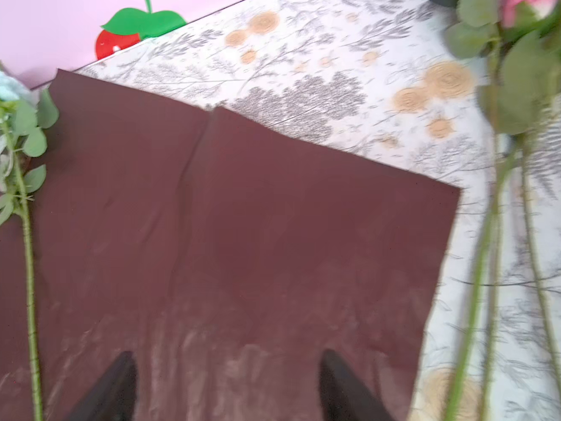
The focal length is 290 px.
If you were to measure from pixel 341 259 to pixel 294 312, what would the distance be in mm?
58

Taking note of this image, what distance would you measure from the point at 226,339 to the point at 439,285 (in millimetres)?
174

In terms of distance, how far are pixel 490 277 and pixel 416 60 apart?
21.3cm

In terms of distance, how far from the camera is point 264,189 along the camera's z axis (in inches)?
11.25

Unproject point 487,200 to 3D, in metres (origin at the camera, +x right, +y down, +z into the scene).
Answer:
(0.167, -0.009, 0.274)

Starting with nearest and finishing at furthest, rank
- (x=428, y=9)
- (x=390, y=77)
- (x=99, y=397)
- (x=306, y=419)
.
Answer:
(x=99, y=397)
(x=306, y=419)
(x=390, y=77)
(x=428, y=9)

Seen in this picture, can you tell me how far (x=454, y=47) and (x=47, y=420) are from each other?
50.9 cm

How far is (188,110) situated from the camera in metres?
0.327

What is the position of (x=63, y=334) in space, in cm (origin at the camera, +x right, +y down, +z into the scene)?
(-21.0, 11.2, 24.4)

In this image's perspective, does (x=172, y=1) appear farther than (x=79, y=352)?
Yes

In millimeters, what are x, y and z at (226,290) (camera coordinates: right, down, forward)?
(-51, 67, 253)

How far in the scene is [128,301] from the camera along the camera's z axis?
252mm

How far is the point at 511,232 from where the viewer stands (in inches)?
10.37

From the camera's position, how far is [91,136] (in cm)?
32.3

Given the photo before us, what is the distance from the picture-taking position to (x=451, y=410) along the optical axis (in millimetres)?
221

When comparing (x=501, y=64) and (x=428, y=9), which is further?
(x=428, y=9)

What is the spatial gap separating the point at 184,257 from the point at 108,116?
0.214m

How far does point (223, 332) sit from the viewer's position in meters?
0.242

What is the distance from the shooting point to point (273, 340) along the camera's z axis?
239 millimetres

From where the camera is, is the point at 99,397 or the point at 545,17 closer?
the point at 99,397

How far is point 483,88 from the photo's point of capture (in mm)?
312

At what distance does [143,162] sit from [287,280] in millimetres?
201

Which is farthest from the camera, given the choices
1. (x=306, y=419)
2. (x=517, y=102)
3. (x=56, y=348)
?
(x=517, y=102)
